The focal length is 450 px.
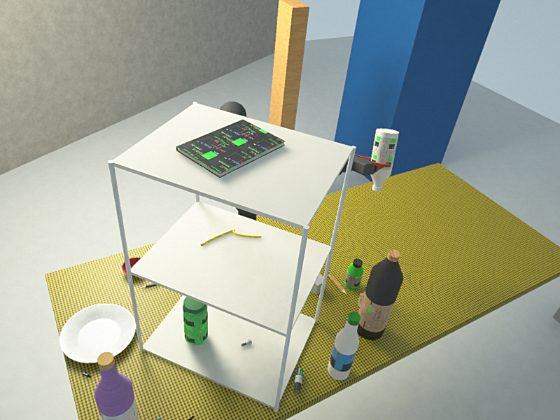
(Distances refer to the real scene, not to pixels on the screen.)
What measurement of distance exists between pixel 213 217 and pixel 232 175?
0.382 meters

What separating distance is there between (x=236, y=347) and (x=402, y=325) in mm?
511

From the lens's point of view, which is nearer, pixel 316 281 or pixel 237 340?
pixel 237 340

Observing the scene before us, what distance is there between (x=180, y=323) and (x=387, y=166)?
0.784m

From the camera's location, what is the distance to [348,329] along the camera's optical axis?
3.652 feet

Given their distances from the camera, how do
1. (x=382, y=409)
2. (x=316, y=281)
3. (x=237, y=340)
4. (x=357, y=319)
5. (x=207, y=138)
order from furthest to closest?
(x=382, y=409), (x=316, y=281), (x=237, y=340), (x=357, y=319), (x=207, y=138)

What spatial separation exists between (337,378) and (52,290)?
34.64 inches

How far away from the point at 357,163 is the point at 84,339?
91.6 cm

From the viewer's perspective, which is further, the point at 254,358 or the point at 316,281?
the point at 316,281

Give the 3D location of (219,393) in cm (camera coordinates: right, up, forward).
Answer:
(-15.5, -47.0, 115.8)

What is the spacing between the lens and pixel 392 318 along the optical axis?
4.595ft

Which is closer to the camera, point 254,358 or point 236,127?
point 236,127

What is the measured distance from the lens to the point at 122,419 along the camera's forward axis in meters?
0.957

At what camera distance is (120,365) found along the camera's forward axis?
47.01 inches

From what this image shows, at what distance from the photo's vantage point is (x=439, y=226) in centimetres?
178.8

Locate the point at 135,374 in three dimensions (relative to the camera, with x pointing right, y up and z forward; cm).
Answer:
(-37.6, -42.9, 117.8)

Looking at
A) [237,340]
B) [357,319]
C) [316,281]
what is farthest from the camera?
[316,281]

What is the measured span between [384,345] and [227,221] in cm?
58.4

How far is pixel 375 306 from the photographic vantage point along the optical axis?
124.2 cm

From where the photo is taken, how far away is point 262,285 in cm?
104.9

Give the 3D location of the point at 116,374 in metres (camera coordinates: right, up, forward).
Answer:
(-0.327, -0.330, 0.905)

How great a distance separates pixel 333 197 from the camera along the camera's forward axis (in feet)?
6.167

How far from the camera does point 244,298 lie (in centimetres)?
101.5
